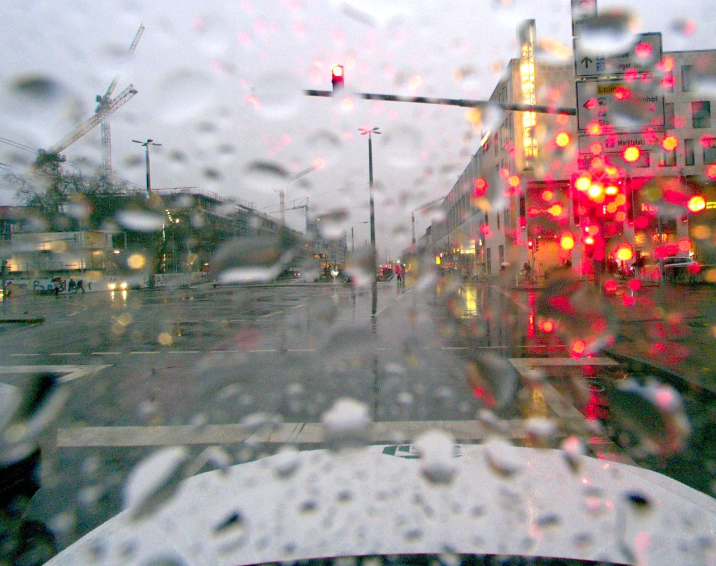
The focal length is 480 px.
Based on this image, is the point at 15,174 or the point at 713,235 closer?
the point at 15,174

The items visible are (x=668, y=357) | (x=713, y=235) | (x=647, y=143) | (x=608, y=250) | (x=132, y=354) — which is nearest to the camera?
(x=668, y=357)

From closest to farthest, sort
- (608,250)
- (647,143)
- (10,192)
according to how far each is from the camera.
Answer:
1. (647,143)
2. (10,192)
3. (608,250)

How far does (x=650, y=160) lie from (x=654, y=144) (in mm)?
39085

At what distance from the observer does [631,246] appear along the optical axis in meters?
42.2

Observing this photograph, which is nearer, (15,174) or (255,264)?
(15,174)

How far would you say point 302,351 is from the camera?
8.57 metres

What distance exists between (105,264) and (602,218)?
65395 millimetres

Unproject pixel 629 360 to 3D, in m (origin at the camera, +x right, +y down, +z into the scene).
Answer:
(4.13, 1.16, 6.79)

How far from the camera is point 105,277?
70.2 metres

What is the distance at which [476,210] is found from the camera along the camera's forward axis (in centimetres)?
5539

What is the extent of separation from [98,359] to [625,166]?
46.5m

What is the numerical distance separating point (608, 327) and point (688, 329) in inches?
67.1

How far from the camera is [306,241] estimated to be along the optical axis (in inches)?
1598

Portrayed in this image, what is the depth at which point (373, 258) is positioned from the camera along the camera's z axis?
4674cm

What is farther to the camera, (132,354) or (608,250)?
(608,250)

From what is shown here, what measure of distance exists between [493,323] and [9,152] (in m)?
50.1

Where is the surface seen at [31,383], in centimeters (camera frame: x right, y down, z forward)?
(-199, 61, 329)

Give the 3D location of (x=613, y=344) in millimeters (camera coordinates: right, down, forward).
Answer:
(4680, 1093, 8209)

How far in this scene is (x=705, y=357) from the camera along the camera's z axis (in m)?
6.31

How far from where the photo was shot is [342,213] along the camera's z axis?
133 feet

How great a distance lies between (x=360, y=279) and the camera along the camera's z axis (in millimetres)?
46495

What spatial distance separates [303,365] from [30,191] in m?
9.72
